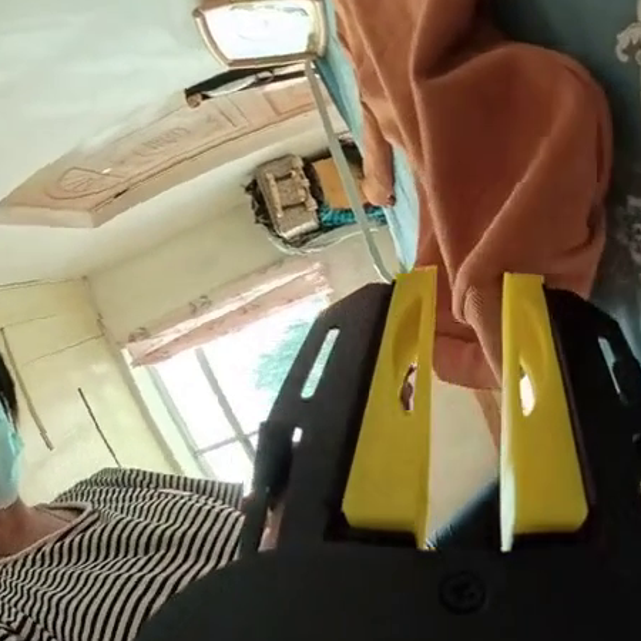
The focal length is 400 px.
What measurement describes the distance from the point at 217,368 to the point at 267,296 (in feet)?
3.625

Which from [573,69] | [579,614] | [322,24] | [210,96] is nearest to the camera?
[579,614]

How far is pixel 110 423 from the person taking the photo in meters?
4.330

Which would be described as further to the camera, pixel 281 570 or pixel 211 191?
pixel 211 191

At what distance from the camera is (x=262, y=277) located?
400.9cm

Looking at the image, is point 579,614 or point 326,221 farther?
point 326,221

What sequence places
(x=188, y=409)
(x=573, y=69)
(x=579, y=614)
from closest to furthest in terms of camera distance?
1. (x=579, y=614)
2. (x=573, y=69)
3. (x=188, y=409)

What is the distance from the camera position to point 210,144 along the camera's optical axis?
8.919 ft

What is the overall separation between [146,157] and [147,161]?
9.7cm

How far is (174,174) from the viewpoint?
2916mm

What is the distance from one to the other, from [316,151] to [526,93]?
3.270 m

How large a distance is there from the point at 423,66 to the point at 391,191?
96.8 cm

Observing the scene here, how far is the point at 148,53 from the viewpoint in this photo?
1.260 meters

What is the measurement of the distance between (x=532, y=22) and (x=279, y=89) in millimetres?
2297

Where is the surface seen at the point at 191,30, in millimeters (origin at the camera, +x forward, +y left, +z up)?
(1209, 542, 985)

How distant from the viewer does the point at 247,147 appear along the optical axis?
282.1 cm

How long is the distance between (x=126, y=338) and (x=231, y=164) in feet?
7.840

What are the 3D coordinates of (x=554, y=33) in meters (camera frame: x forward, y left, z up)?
(0.184, -0.138, 0.189)

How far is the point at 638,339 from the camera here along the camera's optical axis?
221 mm

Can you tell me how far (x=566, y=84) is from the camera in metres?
0.154

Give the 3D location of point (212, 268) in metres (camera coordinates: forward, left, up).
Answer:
(4.092, 1.108, 0.501)

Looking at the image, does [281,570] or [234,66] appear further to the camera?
[234,66]

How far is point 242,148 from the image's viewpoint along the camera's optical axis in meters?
2.822
